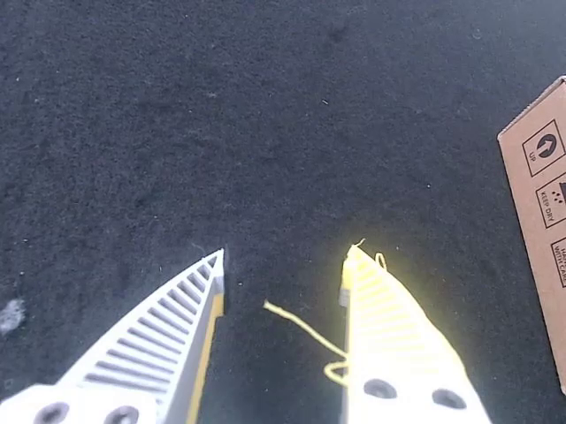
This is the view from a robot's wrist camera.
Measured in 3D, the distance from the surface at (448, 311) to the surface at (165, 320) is 0.147 m.
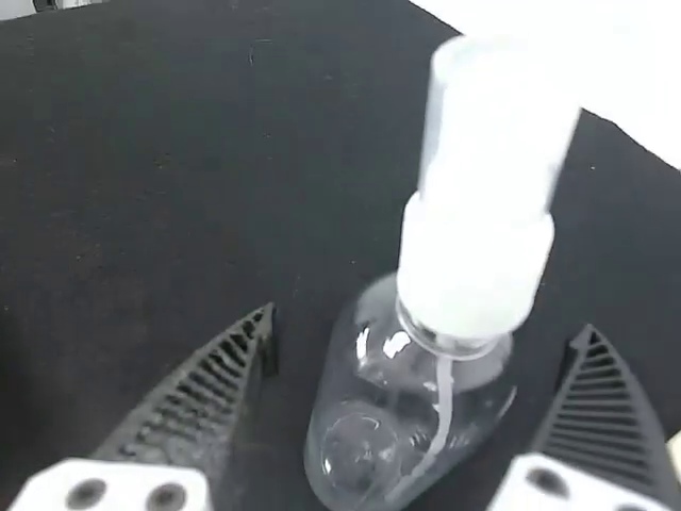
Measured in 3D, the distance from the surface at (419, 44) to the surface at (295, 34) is 0.086 m.
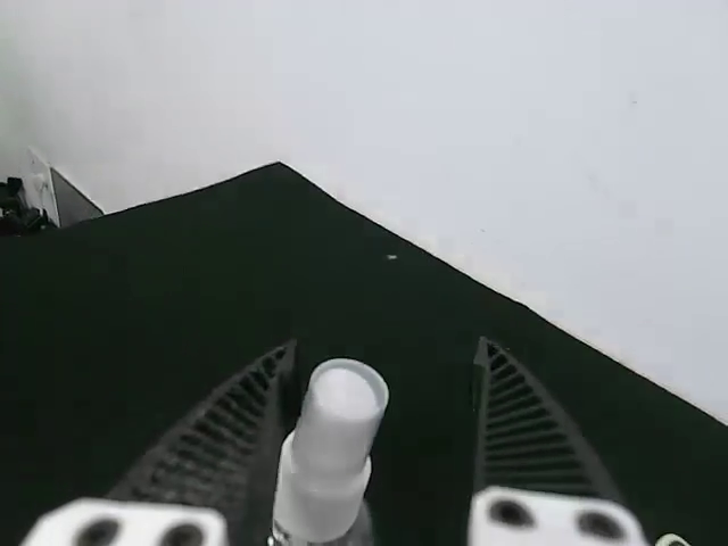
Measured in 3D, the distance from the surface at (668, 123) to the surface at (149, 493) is 0.343 m.
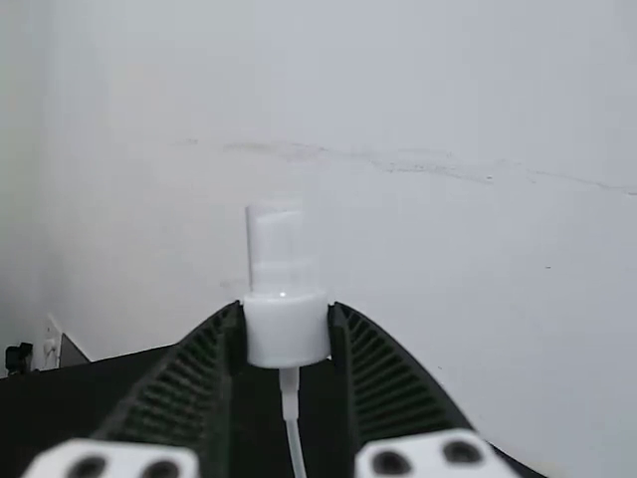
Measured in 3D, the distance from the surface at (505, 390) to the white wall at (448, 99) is 0.266 m.
